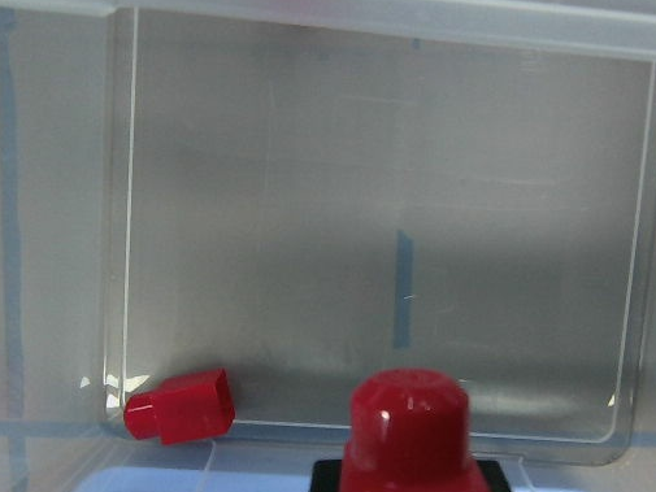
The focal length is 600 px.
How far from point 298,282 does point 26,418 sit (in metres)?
0.185

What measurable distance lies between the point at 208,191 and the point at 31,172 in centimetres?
10.3

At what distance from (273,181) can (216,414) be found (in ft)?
0.455

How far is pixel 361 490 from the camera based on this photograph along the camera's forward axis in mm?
123

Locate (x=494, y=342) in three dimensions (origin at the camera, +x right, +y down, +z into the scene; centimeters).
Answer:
(10.3, 5.9, 36.3)

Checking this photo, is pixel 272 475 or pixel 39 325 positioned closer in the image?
pixel 272 475

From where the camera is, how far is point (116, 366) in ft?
1.214

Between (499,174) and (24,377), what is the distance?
1.023 ft

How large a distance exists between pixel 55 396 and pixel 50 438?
0.087 ft

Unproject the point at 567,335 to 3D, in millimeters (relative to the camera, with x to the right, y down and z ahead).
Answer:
(148, 55, 362)

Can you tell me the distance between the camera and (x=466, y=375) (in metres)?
0.365

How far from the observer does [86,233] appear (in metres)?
0.366

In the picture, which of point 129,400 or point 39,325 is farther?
point 39,325

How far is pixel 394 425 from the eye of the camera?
0.126 m

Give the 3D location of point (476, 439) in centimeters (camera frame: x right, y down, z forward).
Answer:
(9.2, 12.1, 36.6)

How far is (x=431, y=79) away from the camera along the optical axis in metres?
0.356

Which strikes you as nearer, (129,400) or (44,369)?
(129,400)

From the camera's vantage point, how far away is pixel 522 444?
0.366m

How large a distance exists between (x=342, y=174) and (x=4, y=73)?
202 millimetres

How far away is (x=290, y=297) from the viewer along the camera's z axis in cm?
36.5

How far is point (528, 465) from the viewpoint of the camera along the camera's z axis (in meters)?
0.363
